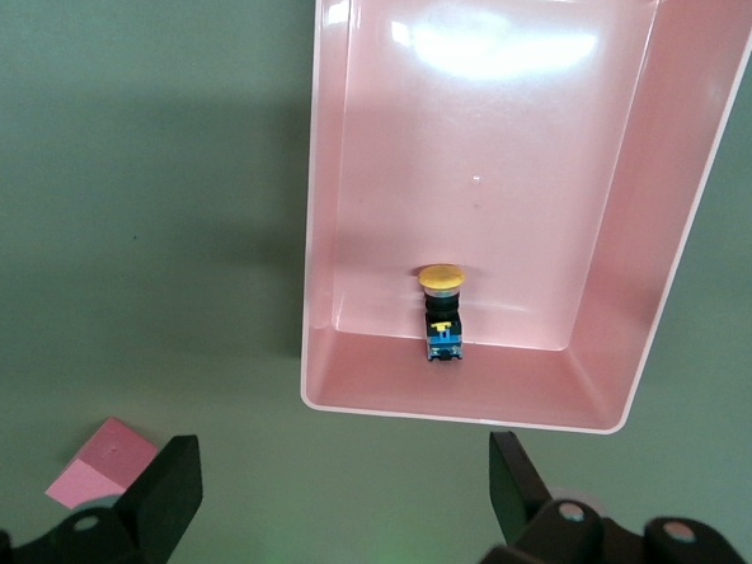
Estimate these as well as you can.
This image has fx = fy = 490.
### Suppose the button at (441, 315) and the red cube at (102, 461) swapped spots. In the image, which side of the red cube at (102, 461) would the button at (441, 315) then be on: right or left?
left

### With a barrier placed midway between the red cube at (102, 461) and the button at (441, 315), which side of it in the image, left or right, would the arm reach to grab the button at (441, 315)?
right

